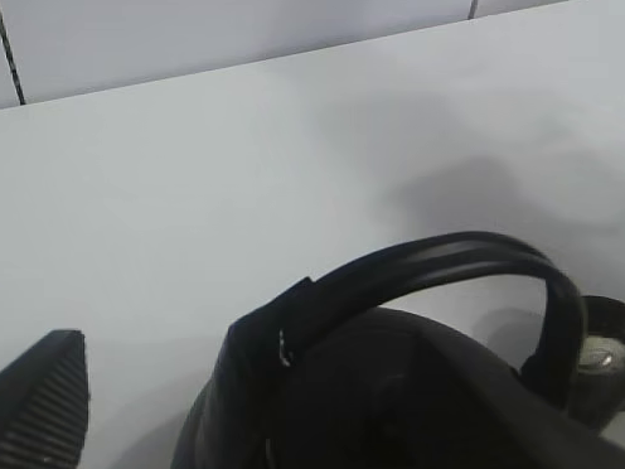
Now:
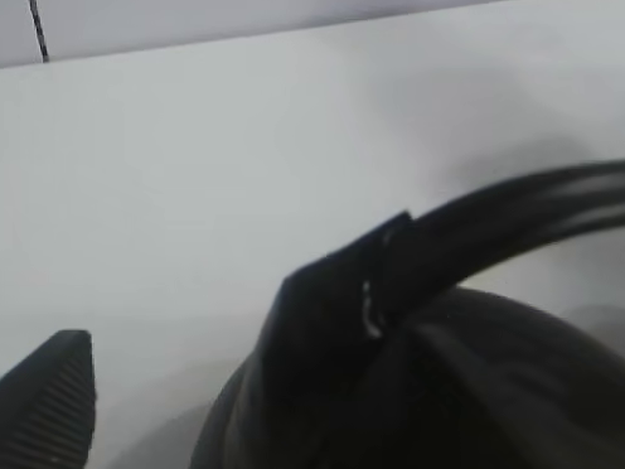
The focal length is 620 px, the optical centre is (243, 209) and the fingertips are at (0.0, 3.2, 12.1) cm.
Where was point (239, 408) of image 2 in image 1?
[204, 417]
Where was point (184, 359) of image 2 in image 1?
[164, 375]
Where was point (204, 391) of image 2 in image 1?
[182, 401]
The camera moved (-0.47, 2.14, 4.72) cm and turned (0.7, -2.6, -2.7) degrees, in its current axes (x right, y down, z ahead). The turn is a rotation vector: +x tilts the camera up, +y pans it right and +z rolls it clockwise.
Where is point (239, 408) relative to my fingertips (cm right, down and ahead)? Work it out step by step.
Match in image 1: (204, 417)
Lens distortion: small
Without the rotation = (204, 417) rotated by (-0.7, 2.6, 2.7) degrees = (222, 424)
Parallax in x = 222 - 239 = -17 px
Pixels from centre = 222 - 243 = -21 px
Depth = (focal length · move right - pixels from centre · move ahead) / parallax = (620 · (-0.47) - (-21) · 4.72) / (-17) = (-291.4 - (-99.12)) / (-17) = -192.28 / (-17) = 11.3 cm
Right of the camera = (x - centre x) · depth / focal length = (239 - 243) · 11.3 / 620 = -0.1 cm
Down from the camera = (y - centre y) · depth / focal length = (408 - 209) · 11.3 / 620 = 3.6 cm
From the fingertips = (right, down, depth) - fingertips = (-0.1, 3.6, 11.3) - (0.0, 3.2, 12.1) = (-0.1, 0.4, -0.8) cm
If I closed now, would that point be between the fingertips? yes
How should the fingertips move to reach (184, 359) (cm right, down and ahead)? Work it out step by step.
Match in image 1: (164, 375)
Lens distortion: small
Without the rotation = (164, 375) rotated by (-0.7, 2.6, 2.7) degrees = (184, 379)
Parallax in y = 379 - 359 = 20 px
Pixels from centre = 379 - 209 = 170 px
Depth = (focal length · move down - pixels from centre · move ahead) / parallax = (620 · 2.14 - 170 · 4.72) / 20 = (1326.8 - 802.4) / 20 = 524.4 / 20 = 26.2 cm
Right of the camera = (x - centre x) · depth / focal length = (184 - 243) · 26.2 / 620 = -2.5 cm
Down from the camera = (y - centre y) · depth / focal length = (359 - 209) · 26.2 / 620 = 6.3 cm
From the fingertips = (right, down, depth) - fingertips = (-2.5, 6.3, 26.2) - (0.0, 3.2, 12.1) = (-2.5, 3.1, 14.1) cm
If I closed now, would that point be between the fingertips? no
